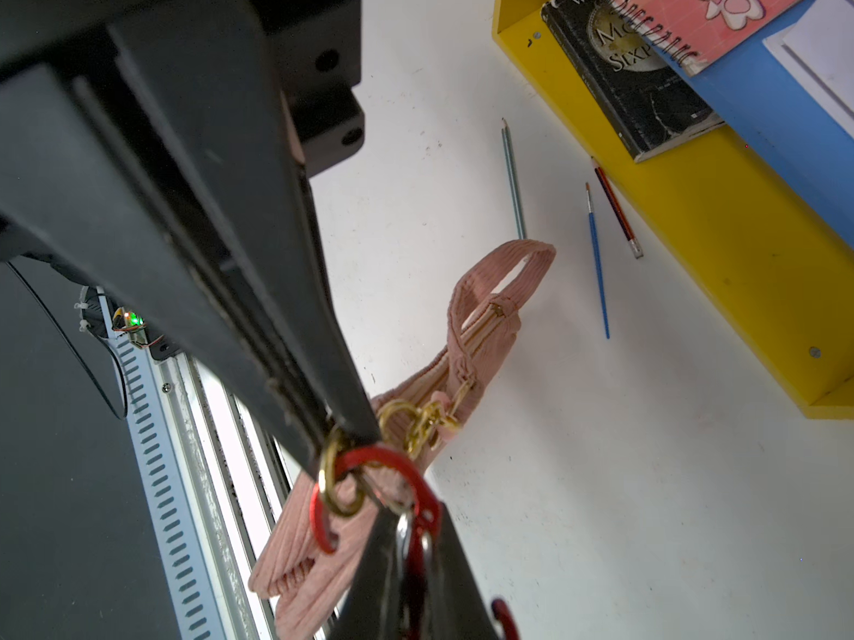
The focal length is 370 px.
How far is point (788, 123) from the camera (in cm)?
24.8
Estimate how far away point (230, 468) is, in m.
0.382
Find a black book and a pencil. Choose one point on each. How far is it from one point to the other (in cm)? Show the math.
Black book: at (658, 114), depth ≈ 38.2 cm
Pencil: at (600, 173), depth ≈ 40.2 cm
Gap across the image ≈ 7.1 cm
Depth gap = 40.2 - 38.2 = 2.0 cm
Straight-line distance = √(gap across the image² + depth gap²) = √(7.1² + 2.0²) = 7.4 cm
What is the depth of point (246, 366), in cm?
6.6
